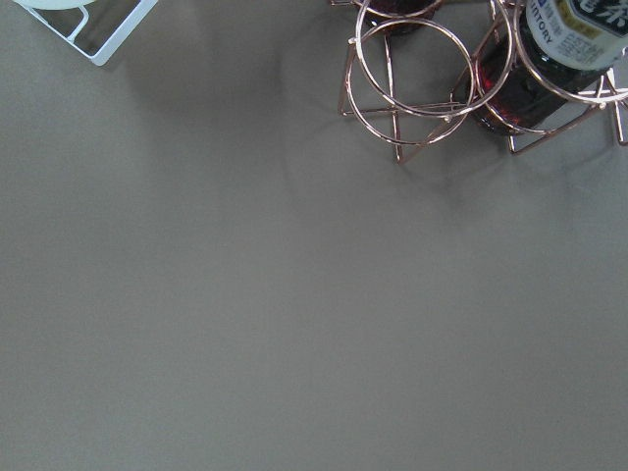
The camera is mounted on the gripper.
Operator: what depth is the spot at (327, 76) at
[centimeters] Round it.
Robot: The spot at (327, 76) sits about 36 cm away.
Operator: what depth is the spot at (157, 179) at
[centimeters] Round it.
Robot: The spot at (157, 179) sits about 36 cm away.
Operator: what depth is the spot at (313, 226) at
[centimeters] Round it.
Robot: The spot at (313, 226) sits about 35 cm away.
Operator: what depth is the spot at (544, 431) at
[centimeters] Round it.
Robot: The spot at (544, 431) sits about 35 cm away.
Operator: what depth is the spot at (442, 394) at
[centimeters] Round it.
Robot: The spot at (442, 394) sits about 35 cm away.
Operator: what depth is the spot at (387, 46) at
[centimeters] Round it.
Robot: The spot at (387, 46) sits about 36 cm away.
